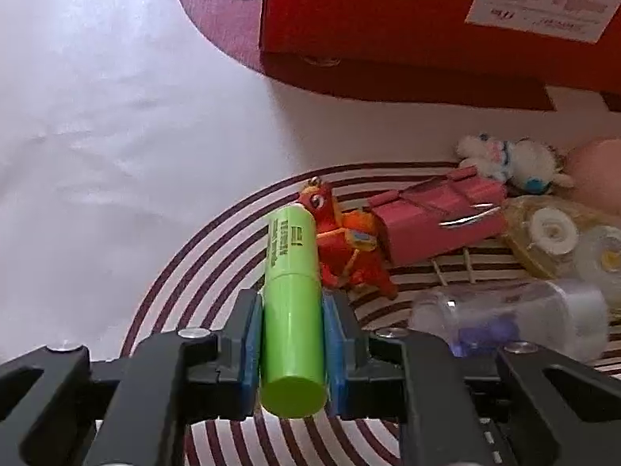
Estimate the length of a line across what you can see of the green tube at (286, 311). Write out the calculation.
Physical size ≈ 1.3 cm
Edge pixels: (263, 311), (320, 311)
Apparent size = 320 - 263 = 57 px
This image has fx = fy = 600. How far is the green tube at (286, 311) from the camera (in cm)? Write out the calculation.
Depth = focal length * physical size / apparent size = 600 * 1.3 / 57 = 13.7 cm
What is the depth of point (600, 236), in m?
0.24
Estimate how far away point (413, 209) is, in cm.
22.7
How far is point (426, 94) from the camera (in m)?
0.30
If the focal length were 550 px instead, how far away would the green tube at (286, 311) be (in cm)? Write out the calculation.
Depth = focal length * physical size / apparent size = 550 * 1.3 / 57 = 12.5 cm
